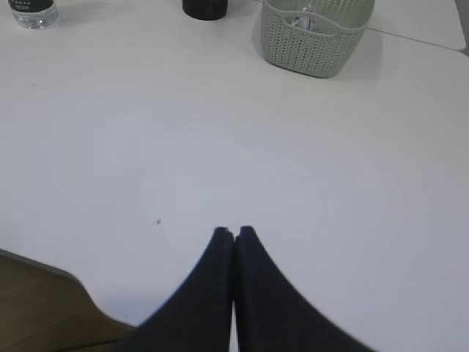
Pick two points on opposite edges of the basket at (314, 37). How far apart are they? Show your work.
Physical size: about 14.1 cm
Edges: (260, 39), (360, 39)
Size in pixels = 360 - 260 = 100 px
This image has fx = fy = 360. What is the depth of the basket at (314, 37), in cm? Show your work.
Depth = focal length * physical size / size in pixels = 360 * 14.1 / 100 = 50.8 cm
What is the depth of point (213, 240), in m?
0.10
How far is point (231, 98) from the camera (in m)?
0.49
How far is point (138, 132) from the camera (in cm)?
43.6
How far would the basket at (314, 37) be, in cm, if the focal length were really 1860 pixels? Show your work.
Depth = focal length * physical size / size in pixels = 1860 * 14.1 / 100 = 262.3 cm
